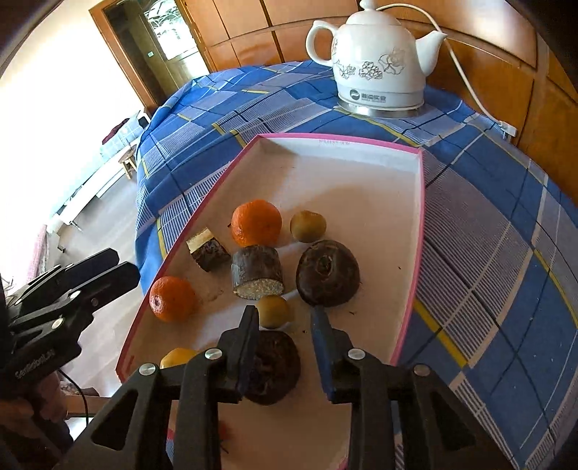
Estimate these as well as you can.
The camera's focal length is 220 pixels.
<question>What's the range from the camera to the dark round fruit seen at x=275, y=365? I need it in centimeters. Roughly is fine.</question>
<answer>Maybe 12cm.</answer>
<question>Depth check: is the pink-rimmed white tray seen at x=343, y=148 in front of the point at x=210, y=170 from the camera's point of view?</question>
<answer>yes</answer>
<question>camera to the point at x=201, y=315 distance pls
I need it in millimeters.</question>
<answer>About 173mm from the camera.</answer>
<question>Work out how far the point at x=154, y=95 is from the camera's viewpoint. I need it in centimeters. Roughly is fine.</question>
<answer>About 258cm from the camera.</answer>
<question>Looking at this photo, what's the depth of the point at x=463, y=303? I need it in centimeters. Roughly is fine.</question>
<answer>Close to 13cm.</answer>
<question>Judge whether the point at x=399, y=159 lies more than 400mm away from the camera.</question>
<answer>no</answer>
